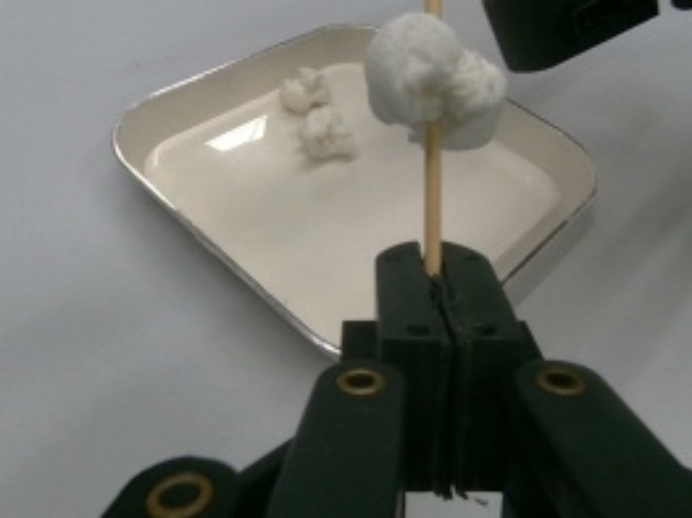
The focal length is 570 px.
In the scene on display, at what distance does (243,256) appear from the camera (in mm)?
199

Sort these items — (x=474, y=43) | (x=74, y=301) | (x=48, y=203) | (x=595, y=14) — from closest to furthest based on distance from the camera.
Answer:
(x=595, y=14) < (x=74, y=301) < (x=48, y=203) < (x=474, y=43)

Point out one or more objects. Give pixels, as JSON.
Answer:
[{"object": "skewer", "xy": [432, 203]}]

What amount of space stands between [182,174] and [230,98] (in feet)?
0.15

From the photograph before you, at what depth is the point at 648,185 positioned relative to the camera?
25.2 cm

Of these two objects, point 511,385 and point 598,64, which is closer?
point 511,385

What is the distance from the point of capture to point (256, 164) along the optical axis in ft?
0.75

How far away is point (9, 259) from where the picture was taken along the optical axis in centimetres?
18.9

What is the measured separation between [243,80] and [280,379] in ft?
0.46

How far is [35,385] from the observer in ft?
0.53

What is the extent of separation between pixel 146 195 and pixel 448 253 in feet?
0.47

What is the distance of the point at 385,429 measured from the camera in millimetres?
63

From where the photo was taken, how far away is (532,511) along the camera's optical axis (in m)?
0.07

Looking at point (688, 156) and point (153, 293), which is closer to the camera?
point (153, 293)

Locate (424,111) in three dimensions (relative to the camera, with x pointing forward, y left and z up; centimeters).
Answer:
(9.6, -1.3, 2.5)

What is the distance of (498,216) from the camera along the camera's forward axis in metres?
0.23

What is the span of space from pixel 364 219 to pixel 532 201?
0.07 metres

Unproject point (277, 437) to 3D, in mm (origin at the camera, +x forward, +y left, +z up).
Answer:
(160, 19, -50)
